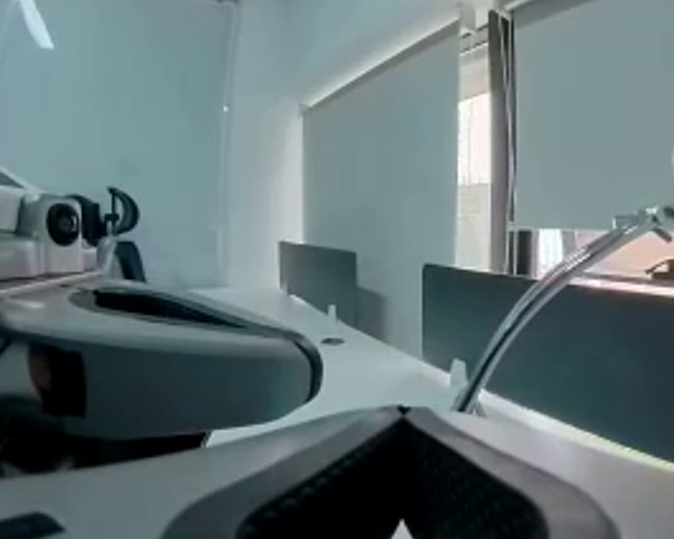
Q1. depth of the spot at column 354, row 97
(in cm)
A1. around 157.9 centimeters

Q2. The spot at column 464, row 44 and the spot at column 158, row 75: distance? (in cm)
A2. around 163.4 centimeters

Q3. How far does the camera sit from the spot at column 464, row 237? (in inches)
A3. around 42.6 inches

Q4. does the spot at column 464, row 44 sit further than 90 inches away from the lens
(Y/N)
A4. N

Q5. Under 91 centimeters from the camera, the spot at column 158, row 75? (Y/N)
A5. N

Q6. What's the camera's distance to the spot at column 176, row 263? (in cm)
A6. around 203.1 centimeters

